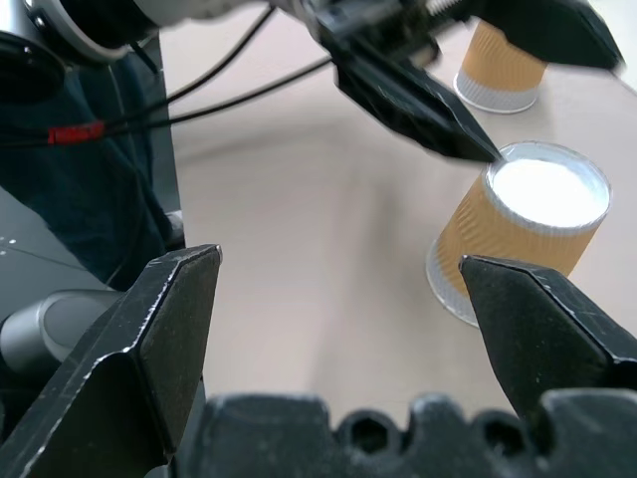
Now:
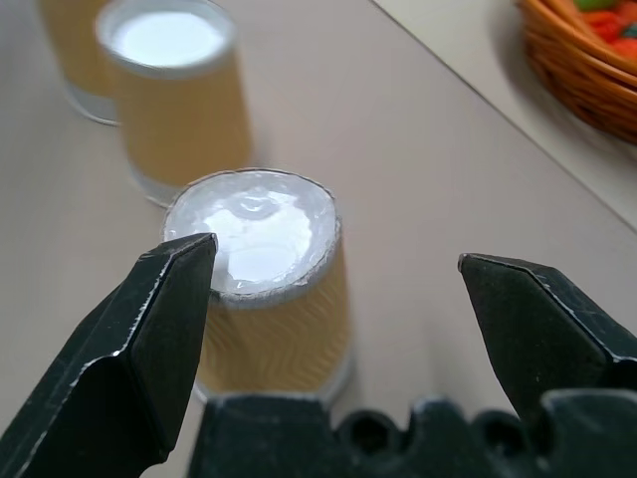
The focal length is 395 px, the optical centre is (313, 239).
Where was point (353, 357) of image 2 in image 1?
out of view
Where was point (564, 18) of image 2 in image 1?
out of view
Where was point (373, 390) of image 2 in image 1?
out of view
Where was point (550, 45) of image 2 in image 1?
out of view
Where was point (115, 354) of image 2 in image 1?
on the gripper
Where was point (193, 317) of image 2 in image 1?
on the gripper
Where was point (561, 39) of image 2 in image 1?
out of view
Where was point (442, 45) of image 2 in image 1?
out of view
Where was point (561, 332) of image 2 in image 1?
on the gripper
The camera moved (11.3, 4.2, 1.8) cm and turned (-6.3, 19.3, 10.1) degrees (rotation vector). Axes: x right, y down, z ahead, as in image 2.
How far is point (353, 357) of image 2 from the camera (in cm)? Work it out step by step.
In image 1: out of view, so can't triangulate
Estimated depth ≈ 17.3 cm
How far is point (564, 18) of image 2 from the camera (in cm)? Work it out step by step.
In image 1: out of view, so can't triangulate
Estimated depth ≈ 23.8 cm
